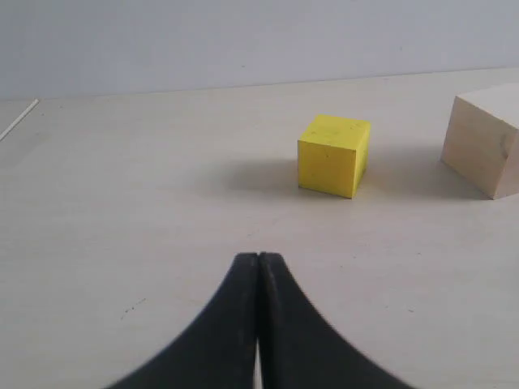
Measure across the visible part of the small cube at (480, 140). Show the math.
Physical span ≈ 10.1 cm
Edge pixels: (480, 90), (480, 189)
Apparent span = 189 − 90 = 99 px
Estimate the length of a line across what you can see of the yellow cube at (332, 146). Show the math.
Physical span ≈ 8.0 cm
Edge pixels: (326, 192), (337, 117)
Apparent span = √((337 − 326)² + (192 − 117)²) = 76 px
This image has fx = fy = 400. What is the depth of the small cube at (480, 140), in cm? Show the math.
Distance from the camera = focal length × physical span ÷ apparent span = 400 × 10.1 ÷ 99 = 40.8 cm
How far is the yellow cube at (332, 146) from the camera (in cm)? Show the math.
Distance from the camera = focal length × physical span ÷ apparent span = 400 × 8.0 ÷ 76 = 42.1 cm
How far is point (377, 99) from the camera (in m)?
0.592
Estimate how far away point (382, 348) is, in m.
0.279
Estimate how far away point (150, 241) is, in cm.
38.0
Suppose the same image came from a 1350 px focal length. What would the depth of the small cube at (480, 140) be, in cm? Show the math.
Distance from the camera = focal length × physical span ÷ apparent span = 1350 × 10.1 ÷ 99 = 137.7 cm
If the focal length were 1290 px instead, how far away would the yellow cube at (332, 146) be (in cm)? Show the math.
Distance from the camera = focal length × physical span ÷ apparent span = 1290 × 8.0 ÷ 76 = 135.8 cm
